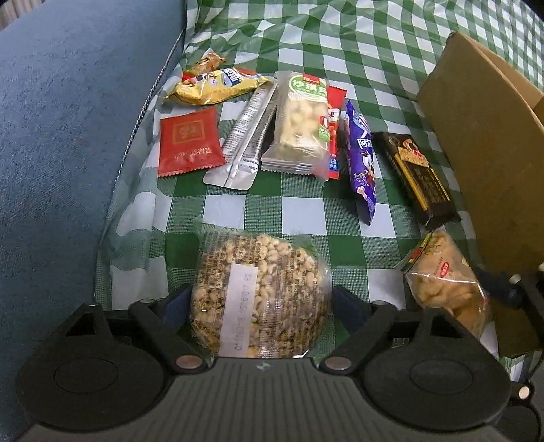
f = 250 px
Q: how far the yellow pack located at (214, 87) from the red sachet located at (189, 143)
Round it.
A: approximately 7 cm
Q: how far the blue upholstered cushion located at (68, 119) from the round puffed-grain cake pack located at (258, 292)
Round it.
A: approximately 14 cm
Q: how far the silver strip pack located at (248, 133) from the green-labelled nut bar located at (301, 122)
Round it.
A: approximately 5 cm
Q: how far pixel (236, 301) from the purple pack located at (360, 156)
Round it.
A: approximately 15 cm
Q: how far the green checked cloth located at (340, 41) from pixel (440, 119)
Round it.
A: approximately 19 cm
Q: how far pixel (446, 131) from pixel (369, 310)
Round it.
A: approximately 28 cm
